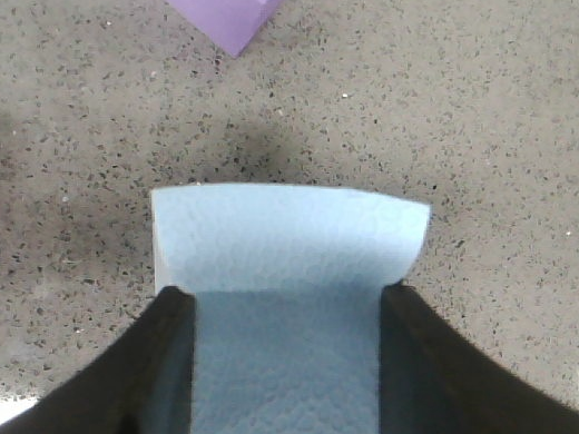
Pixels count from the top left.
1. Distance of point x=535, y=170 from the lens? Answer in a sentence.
The camera is separated from point x=535, y=170 by 301 millimeters.
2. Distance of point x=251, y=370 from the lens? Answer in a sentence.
The camera is separated from point x=251, y=370 by 117 millimeters.
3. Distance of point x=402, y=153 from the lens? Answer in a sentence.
The camera is separated from point x=402, y=153 by 278 millimeters.
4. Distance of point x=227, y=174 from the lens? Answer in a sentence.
The camera is separated from point x=227, y=174 by 251 millimeters.
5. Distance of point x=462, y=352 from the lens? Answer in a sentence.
The camera is separated from point x=462, y=352 by 90 millimeters.
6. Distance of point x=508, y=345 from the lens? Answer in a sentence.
The camera is separated from point x=508, y=345 by 289 millimeters.
